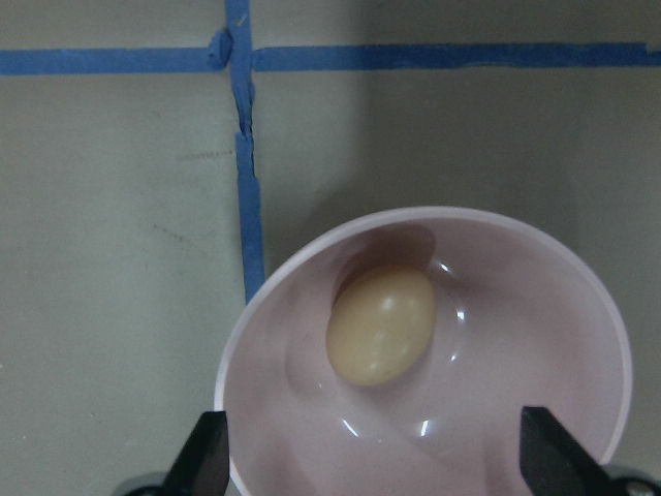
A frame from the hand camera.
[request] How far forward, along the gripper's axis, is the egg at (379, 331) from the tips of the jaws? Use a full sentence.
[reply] In the pointing direction, the distance still to close between the jaws and the egg at (379, 331) is 3.6 centimeters.
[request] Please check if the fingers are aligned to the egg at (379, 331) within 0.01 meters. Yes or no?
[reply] No.
